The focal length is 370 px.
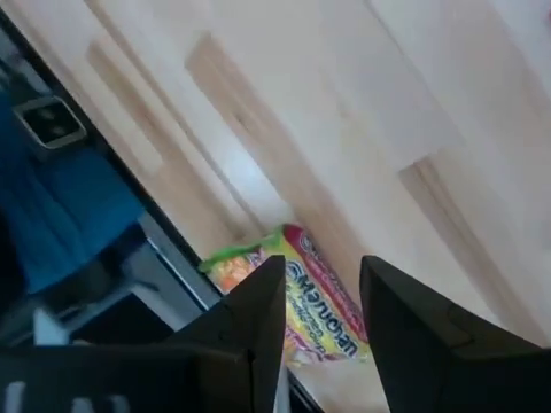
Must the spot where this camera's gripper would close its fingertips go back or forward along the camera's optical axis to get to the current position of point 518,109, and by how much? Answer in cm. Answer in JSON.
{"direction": "forward", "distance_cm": 7.2}

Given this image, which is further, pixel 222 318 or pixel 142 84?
pixel 142 84

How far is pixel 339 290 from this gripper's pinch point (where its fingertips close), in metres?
0.19

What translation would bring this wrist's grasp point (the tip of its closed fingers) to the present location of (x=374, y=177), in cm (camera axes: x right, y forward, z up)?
(5.0, 13.2, 3.8)

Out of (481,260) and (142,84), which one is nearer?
(481,260)

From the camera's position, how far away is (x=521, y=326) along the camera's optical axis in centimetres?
23.3

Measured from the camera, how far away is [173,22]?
267 millimetres

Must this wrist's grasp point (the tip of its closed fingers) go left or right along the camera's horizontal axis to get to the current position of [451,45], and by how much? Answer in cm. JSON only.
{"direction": "right", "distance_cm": 7.4}

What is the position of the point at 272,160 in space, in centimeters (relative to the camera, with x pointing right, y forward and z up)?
(-0.2, 27.8, 3.4)

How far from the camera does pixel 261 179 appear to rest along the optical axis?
293mm

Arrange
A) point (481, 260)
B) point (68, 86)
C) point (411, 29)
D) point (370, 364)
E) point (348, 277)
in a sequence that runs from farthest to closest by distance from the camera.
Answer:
point (68, 86), point (370, 364), point (348, 277), point (481, 260), point (411, 29)

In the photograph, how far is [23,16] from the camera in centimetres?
35.2

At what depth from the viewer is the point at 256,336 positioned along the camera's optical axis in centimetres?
6.3

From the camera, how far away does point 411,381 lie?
6.9cm

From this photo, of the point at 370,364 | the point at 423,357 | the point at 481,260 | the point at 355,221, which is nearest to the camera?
the point at 423,357

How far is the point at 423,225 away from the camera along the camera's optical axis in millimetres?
238

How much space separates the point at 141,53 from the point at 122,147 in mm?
105

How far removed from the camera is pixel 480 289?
237 mm

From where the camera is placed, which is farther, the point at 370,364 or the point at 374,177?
the point at 370,364

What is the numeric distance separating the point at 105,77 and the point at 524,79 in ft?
1.04

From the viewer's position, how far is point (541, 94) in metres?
0.17

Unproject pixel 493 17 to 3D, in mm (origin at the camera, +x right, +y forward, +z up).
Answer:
(101, 169, 88)

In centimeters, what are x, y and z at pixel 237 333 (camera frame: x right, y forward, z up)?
(-0.6, 6.3, -2.1)

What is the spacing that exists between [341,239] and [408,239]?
1.97 inches

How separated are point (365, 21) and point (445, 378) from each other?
0.630 feet

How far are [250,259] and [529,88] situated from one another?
0.21 metres

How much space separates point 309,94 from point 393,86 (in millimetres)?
54
